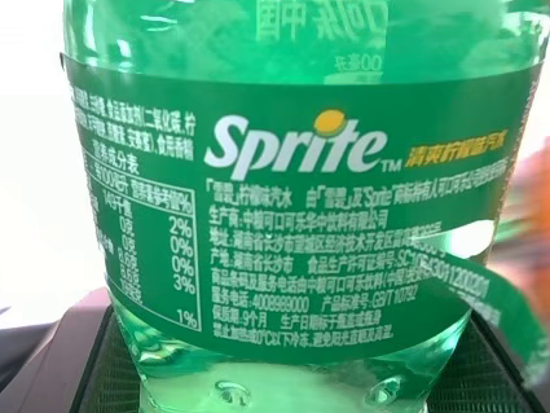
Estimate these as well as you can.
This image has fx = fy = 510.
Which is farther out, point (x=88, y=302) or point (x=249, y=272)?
point (x=88, y=302)
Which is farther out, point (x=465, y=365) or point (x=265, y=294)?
point (x=465, y=365)
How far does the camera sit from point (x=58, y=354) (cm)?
approximately 6.6 cm
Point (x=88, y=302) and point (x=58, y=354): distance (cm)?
approximately 1.2 cm
